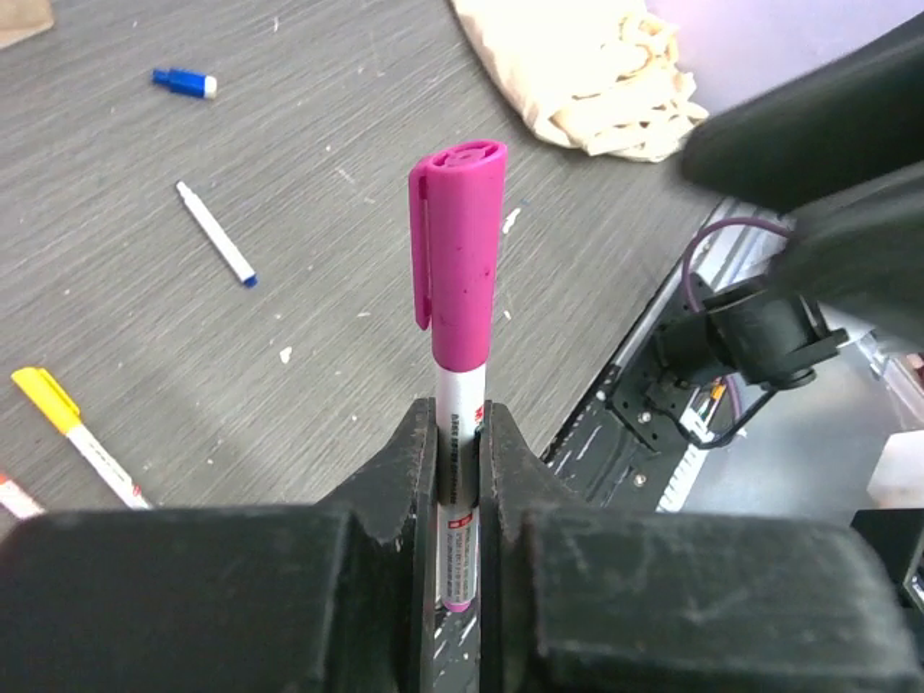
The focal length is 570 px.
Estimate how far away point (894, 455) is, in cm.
64.3
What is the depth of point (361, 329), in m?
0.411
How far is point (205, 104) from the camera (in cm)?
40.2
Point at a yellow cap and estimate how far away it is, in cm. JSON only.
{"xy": [33, 381], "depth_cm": 30.4}
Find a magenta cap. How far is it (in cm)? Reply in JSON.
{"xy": [456, 184], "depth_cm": 8.2}
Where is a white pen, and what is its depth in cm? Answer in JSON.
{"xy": [197, 208], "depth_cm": 37.5}
